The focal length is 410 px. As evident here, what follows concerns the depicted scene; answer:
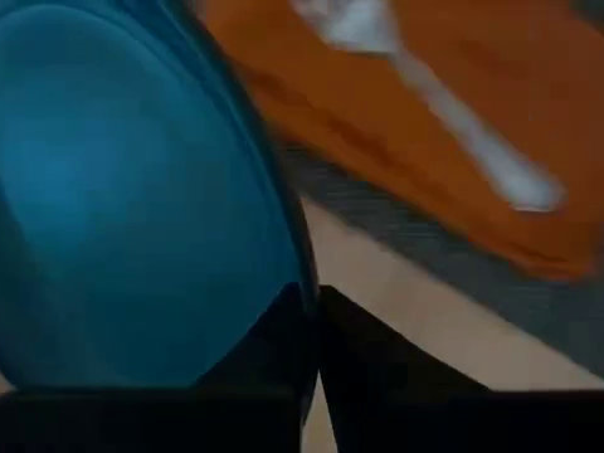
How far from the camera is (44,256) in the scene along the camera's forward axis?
14.3 cm

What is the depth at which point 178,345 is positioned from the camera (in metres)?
0.132

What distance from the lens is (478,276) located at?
25.1 centimetres

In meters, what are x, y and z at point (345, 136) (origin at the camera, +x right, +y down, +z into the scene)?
(0.023, -0.049, 0.225)

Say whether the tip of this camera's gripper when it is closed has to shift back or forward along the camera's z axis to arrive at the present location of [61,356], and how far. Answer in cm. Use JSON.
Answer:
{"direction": "forward", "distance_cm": 4.2}

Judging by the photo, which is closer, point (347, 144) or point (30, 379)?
point (30, 379)

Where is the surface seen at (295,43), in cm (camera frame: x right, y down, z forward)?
(-0.4, -9.8, 21.9)

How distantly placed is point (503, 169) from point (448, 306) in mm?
86

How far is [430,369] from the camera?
0.063 metres

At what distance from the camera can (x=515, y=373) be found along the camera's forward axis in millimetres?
264

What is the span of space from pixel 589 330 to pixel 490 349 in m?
0.061

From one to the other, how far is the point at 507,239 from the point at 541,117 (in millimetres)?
71

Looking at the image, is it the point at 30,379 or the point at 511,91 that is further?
the point at 511,91

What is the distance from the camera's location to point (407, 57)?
22.1 cm

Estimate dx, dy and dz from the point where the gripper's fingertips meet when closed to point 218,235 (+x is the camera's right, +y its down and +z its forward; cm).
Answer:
(-2.6, -1.7, 0.8)

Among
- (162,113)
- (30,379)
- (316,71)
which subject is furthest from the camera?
(316,71)

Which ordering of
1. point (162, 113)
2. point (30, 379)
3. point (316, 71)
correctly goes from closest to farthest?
point (162, 113), point (30, 379), point (316, 71)

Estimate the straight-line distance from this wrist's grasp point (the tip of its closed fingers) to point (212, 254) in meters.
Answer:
0.032

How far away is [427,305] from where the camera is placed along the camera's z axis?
0.253 meters

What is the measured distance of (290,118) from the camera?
22.4 cm

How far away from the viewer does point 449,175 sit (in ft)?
0.758

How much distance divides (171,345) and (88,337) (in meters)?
0.039

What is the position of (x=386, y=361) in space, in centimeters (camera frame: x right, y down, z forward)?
(1.3, 2.1, 6.5)

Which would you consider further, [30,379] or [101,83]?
[30,379]

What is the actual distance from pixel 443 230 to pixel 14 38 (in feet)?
0.717

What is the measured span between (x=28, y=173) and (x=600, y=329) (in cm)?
31.6

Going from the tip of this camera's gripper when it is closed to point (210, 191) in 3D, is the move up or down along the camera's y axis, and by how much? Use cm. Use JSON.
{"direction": "up", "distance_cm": 3.0}
